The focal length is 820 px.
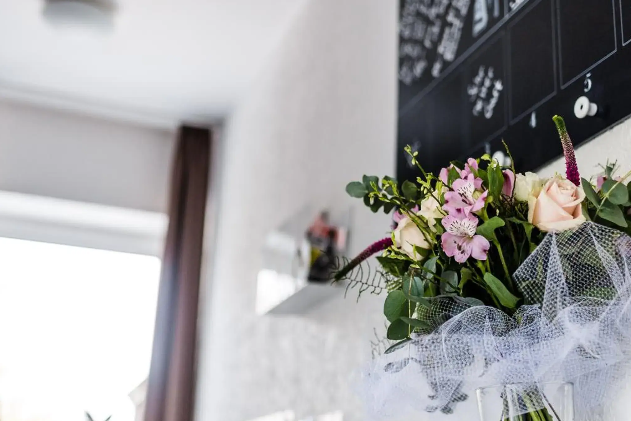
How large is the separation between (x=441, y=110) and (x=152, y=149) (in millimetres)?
2216

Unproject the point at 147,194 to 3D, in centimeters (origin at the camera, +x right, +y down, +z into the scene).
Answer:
(-70, -7, 347)

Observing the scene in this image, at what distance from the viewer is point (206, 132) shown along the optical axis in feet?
11.6

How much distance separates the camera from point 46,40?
2.96 meters

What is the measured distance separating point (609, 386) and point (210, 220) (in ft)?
8.35

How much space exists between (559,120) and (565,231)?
5.5 inches

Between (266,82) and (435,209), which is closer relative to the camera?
(435,209)

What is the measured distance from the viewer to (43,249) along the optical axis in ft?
11.1

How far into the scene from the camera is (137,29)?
9.34ft

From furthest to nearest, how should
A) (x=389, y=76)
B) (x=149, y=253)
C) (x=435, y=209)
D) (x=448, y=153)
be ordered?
1. (x=149, y=253)
2. (x=389, y=76)
3. (x=448, y=153)
4. (x=435, y=209)

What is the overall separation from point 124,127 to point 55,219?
47 centimetres

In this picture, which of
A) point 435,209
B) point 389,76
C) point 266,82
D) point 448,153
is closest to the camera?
point 435,209

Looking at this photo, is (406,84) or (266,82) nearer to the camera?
(406,84)

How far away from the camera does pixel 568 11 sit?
1.19 metres

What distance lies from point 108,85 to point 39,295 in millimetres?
875

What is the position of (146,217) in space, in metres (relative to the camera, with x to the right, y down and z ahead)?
(-0.70, 0.03, 3.45)

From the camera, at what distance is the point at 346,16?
7.23 feet

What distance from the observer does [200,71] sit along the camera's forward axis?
310 centimetres

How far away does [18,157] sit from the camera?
131 inches

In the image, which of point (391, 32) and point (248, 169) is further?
point (248, 169)

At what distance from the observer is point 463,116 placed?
1446 mm

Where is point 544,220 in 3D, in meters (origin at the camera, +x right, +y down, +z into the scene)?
(0.26, 0.01, 0.93)

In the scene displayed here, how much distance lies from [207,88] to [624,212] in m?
2.45
